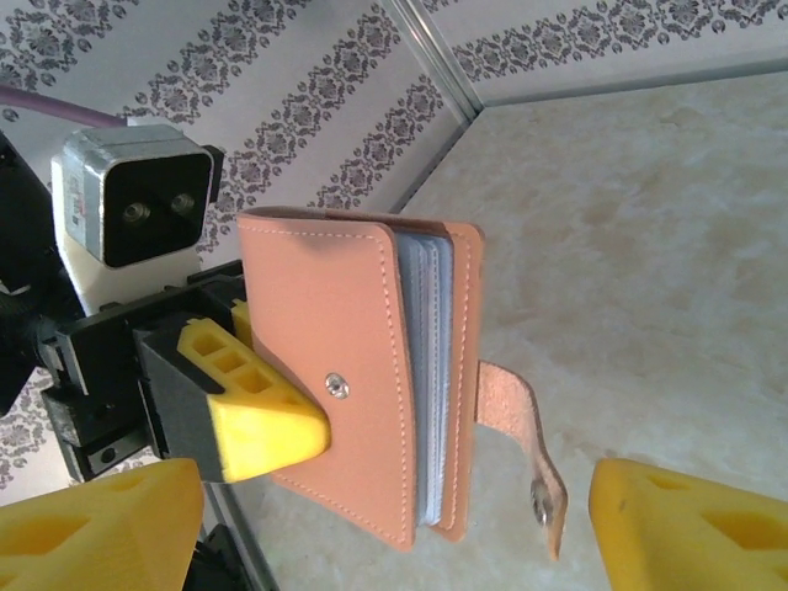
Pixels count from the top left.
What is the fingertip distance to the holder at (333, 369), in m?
0.061 meters.
